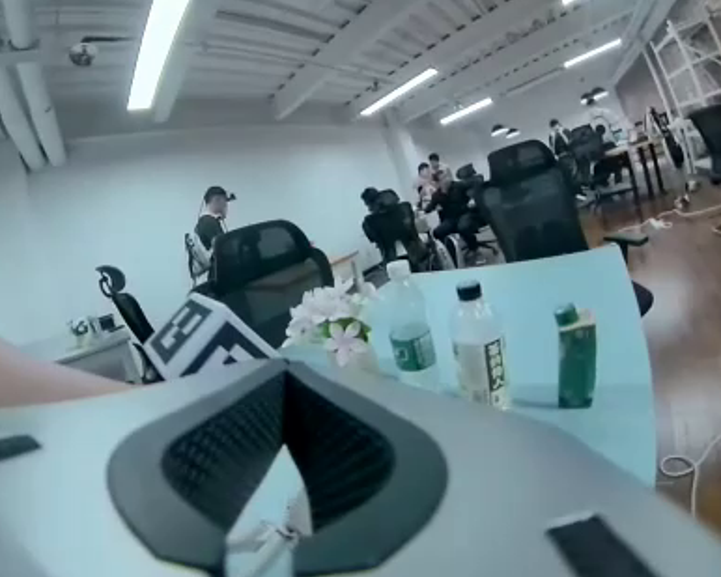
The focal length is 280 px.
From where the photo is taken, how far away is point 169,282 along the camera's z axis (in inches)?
89.21

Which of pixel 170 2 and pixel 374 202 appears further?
pixel 374 202

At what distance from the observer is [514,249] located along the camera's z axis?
4.214 feet

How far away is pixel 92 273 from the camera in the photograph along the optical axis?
5.882 ft

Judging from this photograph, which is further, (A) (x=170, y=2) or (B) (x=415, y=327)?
(A) (x=170, y=2)

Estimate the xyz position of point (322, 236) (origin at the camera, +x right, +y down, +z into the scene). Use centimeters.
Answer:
(-45.3, -62.5, 337.1)

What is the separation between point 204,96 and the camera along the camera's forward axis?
2.248 meters

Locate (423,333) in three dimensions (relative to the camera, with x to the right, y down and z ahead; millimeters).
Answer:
(93, 67, 437)

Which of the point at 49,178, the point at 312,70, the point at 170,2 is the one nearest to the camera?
the point at 170,2

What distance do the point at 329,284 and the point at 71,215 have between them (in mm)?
2510

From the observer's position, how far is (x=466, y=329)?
1.158 feet

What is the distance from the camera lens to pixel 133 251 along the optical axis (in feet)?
6.635

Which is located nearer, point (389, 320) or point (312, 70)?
point (389, 320)

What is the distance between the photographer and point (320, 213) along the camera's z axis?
3.347m

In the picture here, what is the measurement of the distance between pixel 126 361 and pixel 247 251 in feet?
4.437

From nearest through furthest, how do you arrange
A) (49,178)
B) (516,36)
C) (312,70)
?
(49,178) → (312,70) → (516,36)

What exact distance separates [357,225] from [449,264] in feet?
4.320

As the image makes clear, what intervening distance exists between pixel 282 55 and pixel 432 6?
5.420 feet

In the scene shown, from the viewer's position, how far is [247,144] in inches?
105.52

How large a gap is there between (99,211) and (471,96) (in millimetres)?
5525

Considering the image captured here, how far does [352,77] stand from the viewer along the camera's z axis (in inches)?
113.23

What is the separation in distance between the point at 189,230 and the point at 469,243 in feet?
10.548

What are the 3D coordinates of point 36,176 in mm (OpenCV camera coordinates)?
(-2814, -823, 1320)
